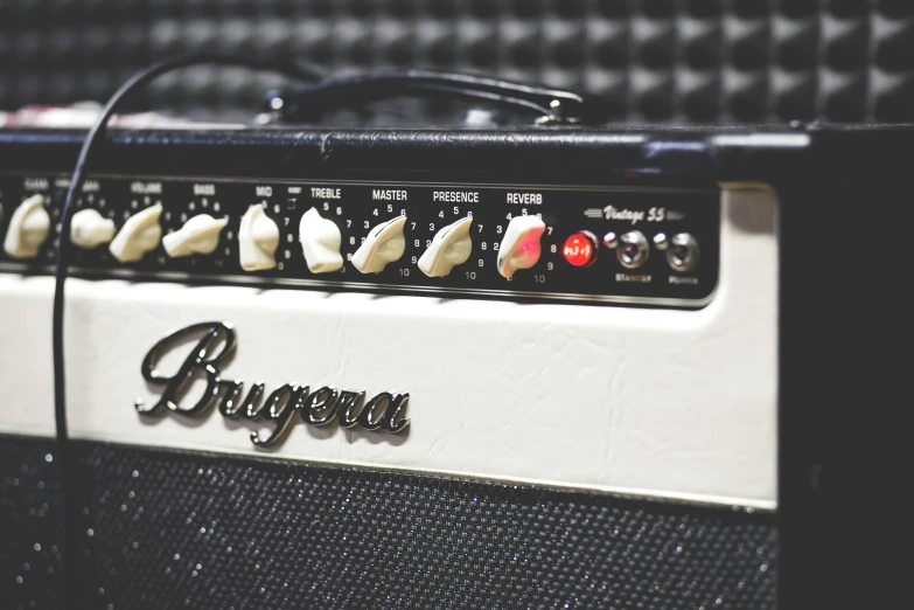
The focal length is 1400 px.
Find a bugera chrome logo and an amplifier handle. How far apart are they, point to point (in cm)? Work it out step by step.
Bugera chrome logo: at (252, 403), depth: about 84.5 cm
Amplifier handle: at (428, 87), depth: about 89.8 cm
Offset in the image plane: about 22.5 cm
Depth offset = 89.8 - 84.5 = 5.3 cm
Straight-line distance = sqrt(offset in the image plane^2 + depth offset^2) = sqrt(22.5^2 + 5.3^2) = 23.1 cm
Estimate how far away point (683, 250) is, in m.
0.758
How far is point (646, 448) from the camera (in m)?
0.766
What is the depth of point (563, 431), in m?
0.781
